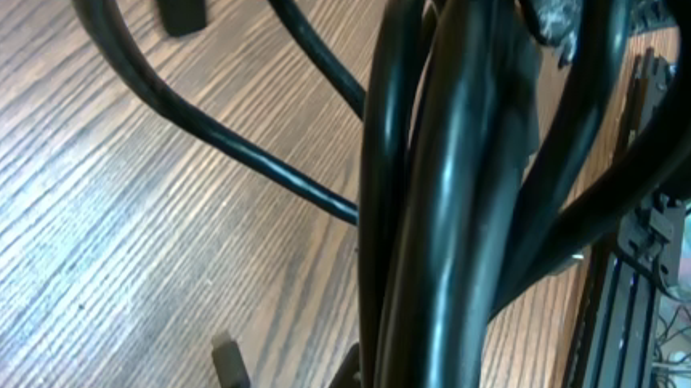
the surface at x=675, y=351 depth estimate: 1.560 metres.
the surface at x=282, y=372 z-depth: 0.277 metres.
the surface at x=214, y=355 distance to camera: 0.267 metres.
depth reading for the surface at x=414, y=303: 0.063 metres.
